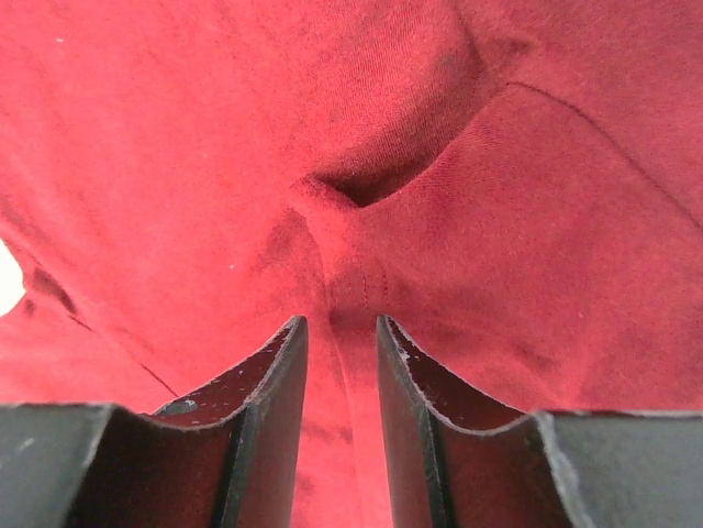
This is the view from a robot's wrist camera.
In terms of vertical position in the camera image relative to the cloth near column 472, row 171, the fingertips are further down.
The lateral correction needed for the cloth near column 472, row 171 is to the right.
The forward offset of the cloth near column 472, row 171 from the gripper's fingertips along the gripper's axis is 0.018 meters.
